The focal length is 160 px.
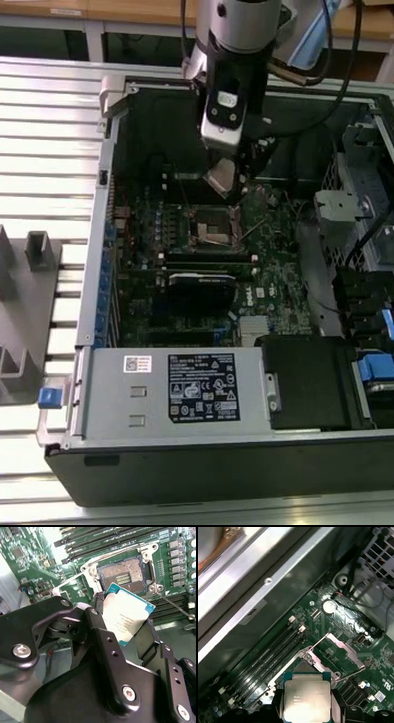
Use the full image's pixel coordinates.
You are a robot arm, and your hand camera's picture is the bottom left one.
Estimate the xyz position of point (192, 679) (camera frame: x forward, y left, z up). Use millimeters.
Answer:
(99, -61, -35)

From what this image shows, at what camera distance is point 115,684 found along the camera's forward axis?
62 mm

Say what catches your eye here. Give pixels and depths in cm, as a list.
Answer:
- cpu (124,619): 14.7 cm
- thin locking lever (175,606): 23.3 cm

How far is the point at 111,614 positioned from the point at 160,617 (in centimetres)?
13.3

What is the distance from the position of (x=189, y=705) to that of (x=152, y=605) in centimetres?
8.9

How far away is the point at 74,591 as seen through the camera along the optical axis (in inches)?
9.35

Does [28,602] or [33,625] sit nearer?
[33,625]

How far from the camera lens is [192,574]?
200mm

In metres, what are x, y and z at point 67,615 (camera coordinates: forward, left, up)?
(0.104, 0.019, 0.006)

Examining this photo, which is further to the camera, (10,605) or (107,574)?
(10,605)

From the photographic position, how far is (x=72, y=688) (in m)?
0.06

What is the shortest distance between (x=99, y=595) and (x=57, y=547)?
0.11 metres

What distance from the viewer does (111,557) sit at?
0.20 metres

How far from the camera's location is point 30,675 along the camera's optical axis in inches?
2.58

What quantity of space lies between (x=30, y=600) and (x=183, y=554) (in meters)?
0.22

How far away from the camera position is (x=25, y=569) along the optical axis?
22.5 centimetres

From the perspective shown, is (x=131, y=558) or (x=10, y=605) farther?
(x=10, y=605)

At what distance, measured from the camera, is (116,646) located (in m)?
0.09
